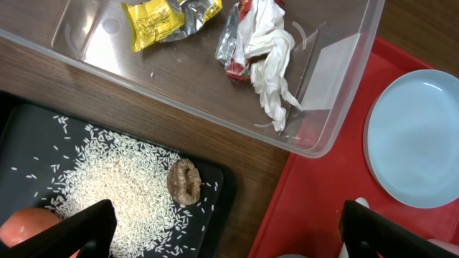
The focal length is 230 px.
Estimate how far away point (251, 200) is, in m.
0.29
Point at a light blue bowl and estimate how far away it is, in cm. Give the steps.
Position in the image: (412, 126)
Edges: (411, 72), (411, 206)
Apparent size = 206 - 72 = 134 px
Physical size ~ 18.1 cm
Distance = focal length * physical size / apparent size = 230 * 18.1 / 134 = 31.1 cm
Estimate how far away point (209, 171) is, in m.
0.28
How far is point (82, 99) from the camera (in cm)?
26.5
